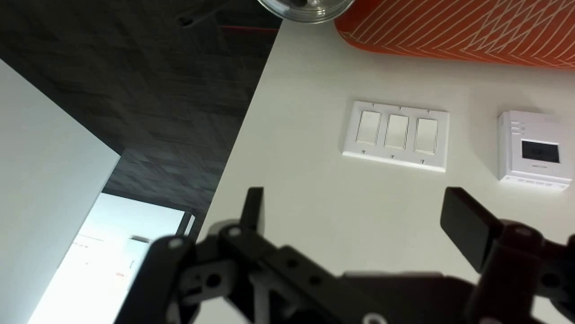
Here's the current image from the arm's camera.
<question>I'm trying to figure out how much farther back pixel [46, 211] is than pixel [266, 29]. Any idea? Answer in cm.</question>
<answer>170.0</answer>
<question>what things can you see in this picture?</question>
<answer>there's a white panel with three light switches, a white thermostat-like box with a dark screen, an orange patterned object, a shiny round metal thing, a dark floor and the black gripper.</answer>
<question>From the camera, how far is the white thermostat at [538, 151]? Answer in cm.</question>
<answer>48.9</answer>
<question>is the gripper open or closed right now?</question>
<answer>it's open, with a wide gap between its two black fingers.</answer>
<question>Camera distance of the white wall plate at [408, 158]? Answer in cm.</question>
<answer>52.7</answer>
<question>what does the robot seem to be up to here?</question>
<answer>maybe reaching toward the wall controls</answer>
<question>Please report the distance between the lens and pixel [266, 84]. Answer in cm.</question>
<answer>63.4</answer>
